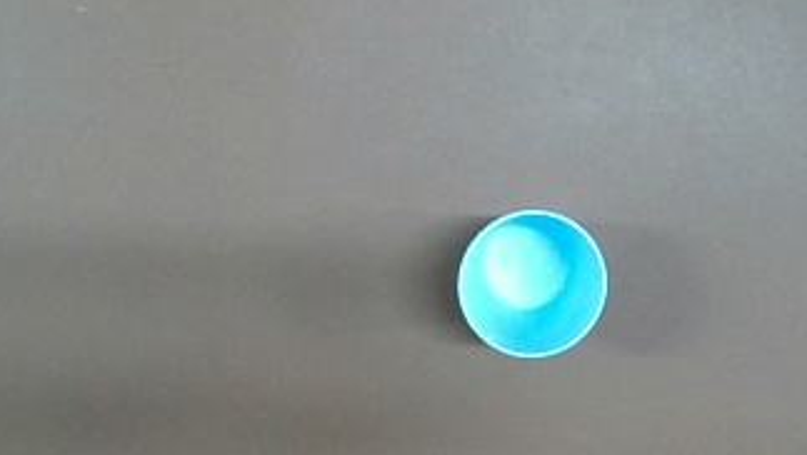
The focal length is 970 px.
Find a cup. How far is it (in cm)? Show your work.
Pixel: (530, 281)
Edge pixels: (532, 211), (532, 356)
Apparent size = 356 - 211 = 145 px
Physical size ≈ 8.3 cm
Distance = focal length · physical size / apparent size = 970 · 8.3 / 145 = 55.5 cm
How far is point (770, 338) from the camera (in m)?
0.590
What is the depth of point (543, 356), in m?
0.595
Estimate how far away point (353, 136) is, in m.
0.569
